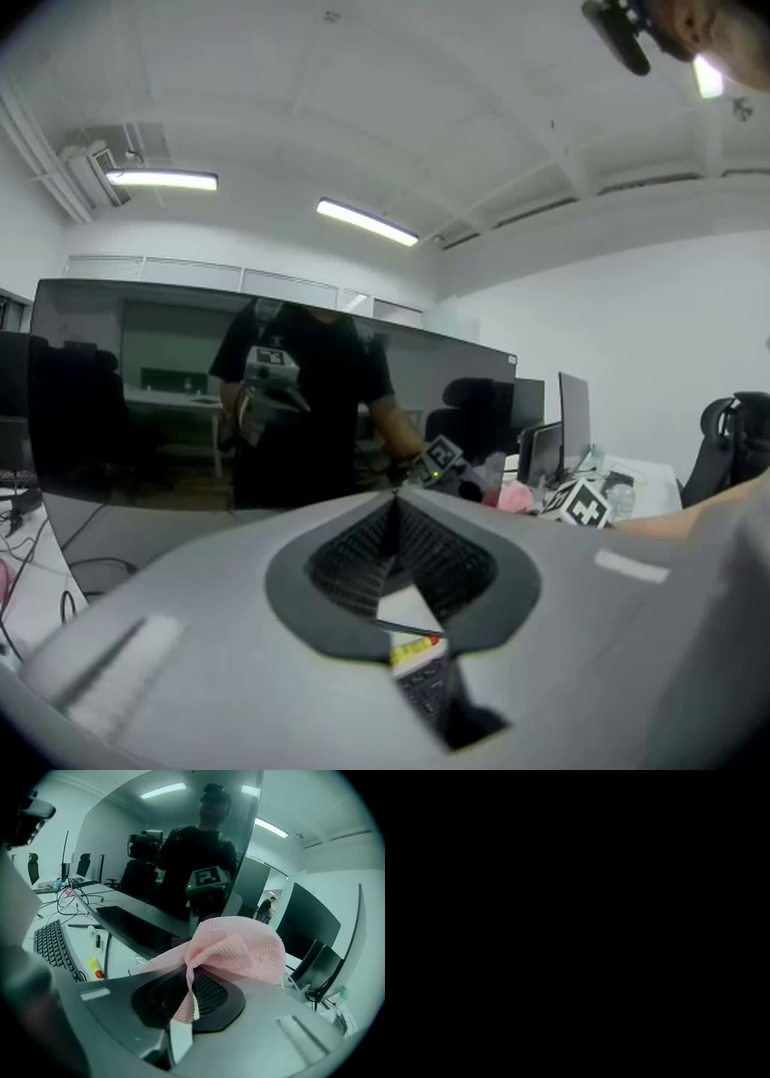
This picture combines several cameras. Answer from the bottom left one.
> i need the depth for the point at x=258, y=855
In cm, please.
182.0
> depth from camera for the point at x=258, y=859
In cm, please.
185.0
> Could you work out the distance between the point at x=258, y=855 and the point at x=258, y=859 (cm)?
14.1
